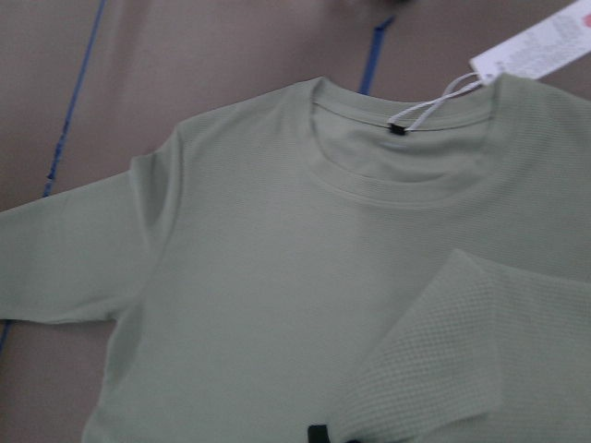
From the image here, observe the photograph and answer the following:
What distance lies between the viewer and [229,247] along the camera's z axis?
428 millimetres

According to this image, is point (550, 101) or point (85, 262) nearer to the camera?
point (550, 101)

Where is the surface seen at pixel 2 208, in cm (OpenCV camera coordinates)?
(-41.7, -1.7, 60.3)

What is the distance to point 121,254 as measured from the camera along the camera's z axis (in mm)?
490

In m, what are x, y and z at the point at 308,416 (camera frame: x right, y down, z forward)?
(0.010, 0.168, 0.364)

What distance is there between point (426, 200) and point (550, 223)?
92mm

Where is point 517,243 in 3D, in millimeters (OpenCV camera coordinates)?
(167, 17, 322)

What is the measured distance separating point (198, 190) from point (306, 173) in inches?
4.96

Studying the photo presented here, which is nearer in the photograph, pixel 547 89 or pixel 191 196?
pixel 547 89

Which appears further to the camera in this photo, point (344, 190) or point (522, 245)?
point (344, 190)

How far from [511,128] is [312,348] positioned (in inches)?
9.61

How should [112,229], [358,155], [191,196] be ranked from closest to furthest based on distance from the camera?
[358,155], [191,196], [112,229]

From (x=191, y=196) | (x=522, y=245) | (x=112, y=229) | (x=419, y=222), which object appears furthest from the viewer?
(x=112, y=229)

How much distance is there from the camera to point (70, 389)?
1.606 ft

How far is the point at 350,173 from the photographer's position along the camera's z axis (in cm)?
38.8

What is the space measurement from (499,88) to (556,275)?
15.3cm

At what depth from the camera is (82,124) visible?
0.556 meters

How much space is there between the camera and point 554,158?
1.051 feet

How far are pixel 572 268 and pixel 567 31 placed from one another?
0.599ft

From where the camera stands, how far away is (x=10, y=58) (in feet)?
2.147

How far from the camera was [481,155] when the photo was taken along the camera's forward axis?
1.123 ft

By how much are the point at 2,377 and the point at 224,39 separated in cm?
50.6

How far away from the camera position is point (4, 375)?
0.543m
